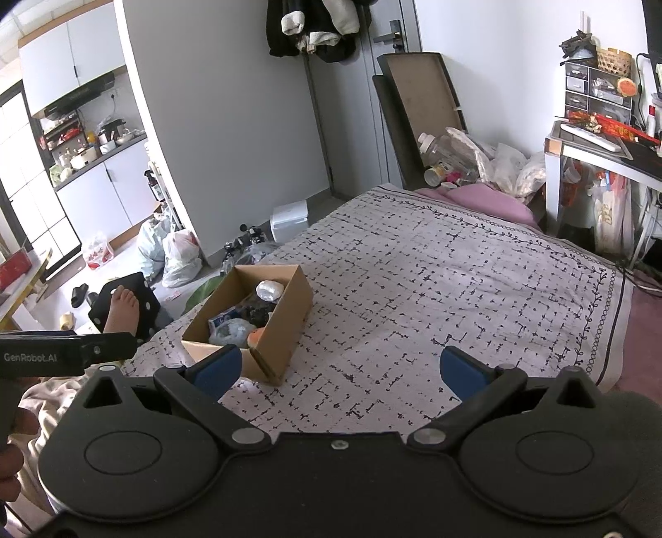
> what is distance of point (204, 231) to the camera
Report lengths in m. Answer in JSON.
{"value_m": 1.500}
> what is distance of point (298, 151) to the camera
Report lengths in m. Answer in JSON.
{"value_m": 1.696}
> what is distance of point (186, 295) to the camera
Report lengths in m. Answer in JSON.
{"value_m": 1.435}
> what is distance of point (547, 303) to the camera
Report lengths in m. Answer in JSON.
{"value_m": 0.448}
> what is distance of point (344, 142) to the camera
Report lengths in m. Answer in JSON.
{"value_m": 1.641}
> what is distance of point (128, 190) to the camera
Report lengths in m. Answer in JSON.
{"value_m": 2.025}
